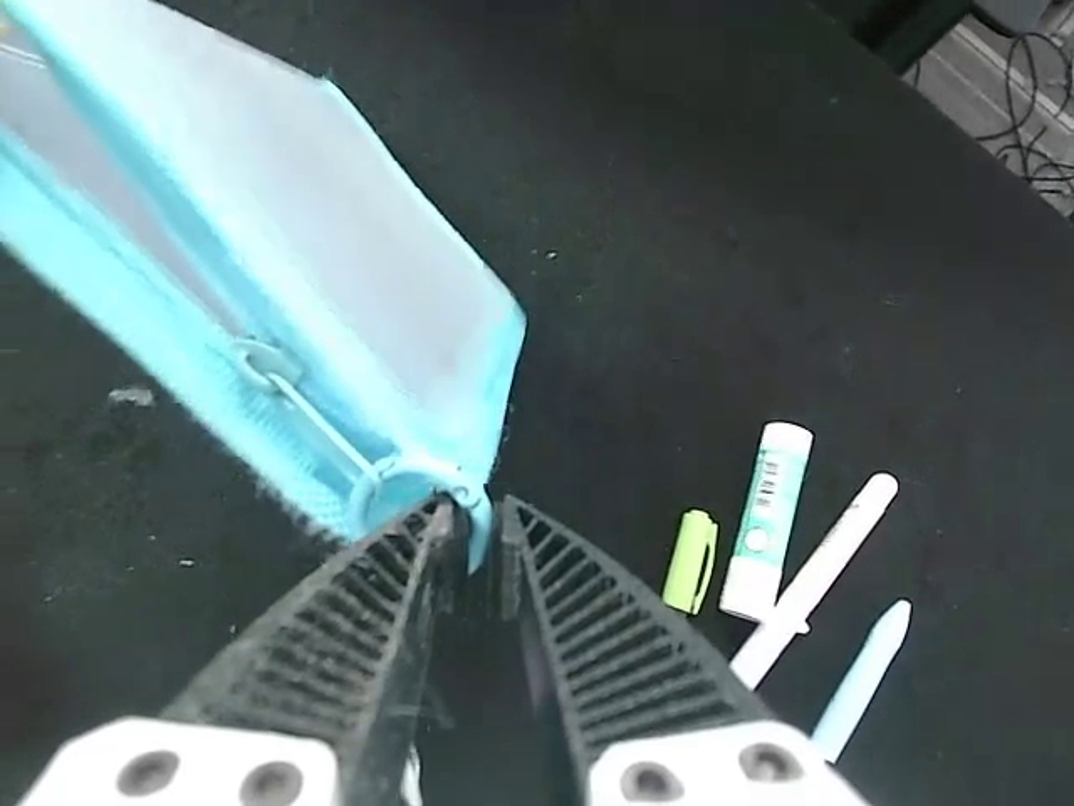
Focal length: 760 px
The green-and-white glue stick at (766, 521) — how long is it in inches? My estimate is 3.3 inches.
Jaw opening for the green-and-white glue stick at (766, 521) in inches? The green-and-white glue stick at (766, 521): about 0.8 inches.
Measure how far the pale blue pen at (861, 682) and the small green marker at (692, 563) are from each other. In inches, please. Somewhere around 3.3 inches.
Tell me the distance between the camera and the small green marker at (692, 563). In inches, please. Approximately 12.1 inches.
